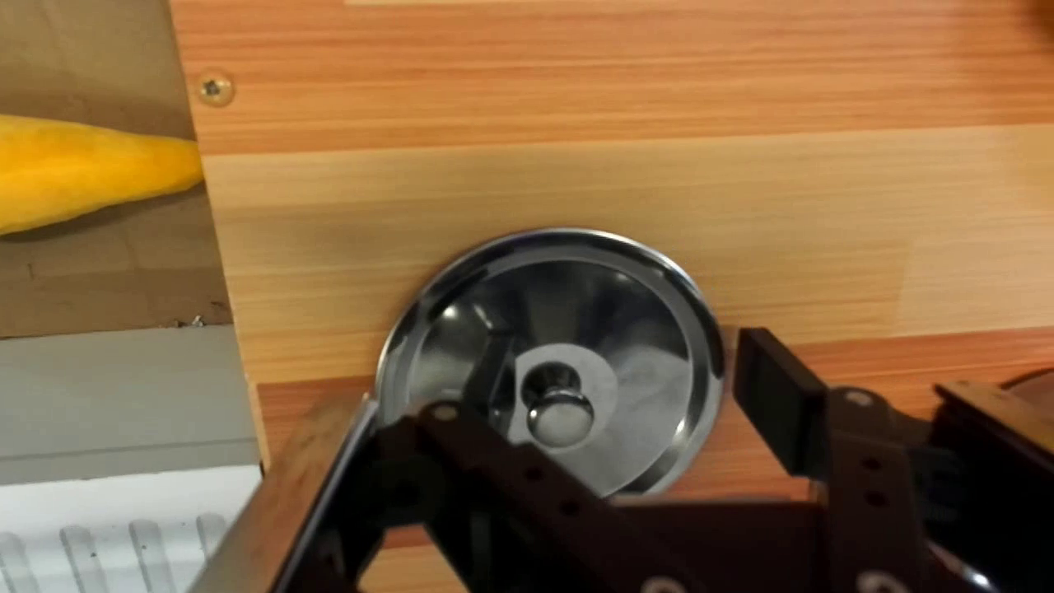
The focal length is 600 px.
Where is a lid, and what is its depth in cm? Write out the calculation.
Location: (627, 313)
Edges: (410, 302), (719, 400)
Apparent size = sqrt((719 - 410)^2 + (400 - 302)^2) = 324 px
Physical size ≈ 9.4 cm
Depth = focal length * physical size / apparent size = 600 * 9.4 / 324 = 17.4 cm
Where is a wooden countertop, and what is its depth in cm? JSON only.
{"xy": [627, 181], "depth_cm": 15.8}
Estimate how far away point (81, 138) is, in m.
0.235
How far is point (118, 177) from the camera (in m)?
0.240
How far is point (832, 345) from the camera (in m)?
0.183
